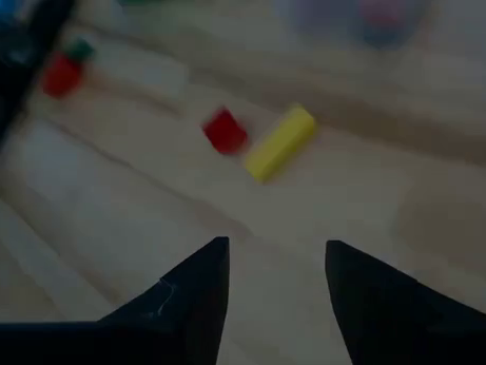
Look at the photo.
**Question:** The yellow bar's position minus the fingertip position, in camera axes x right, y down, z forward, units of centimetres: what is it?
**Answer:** (1.6, -6.2, 19.4)

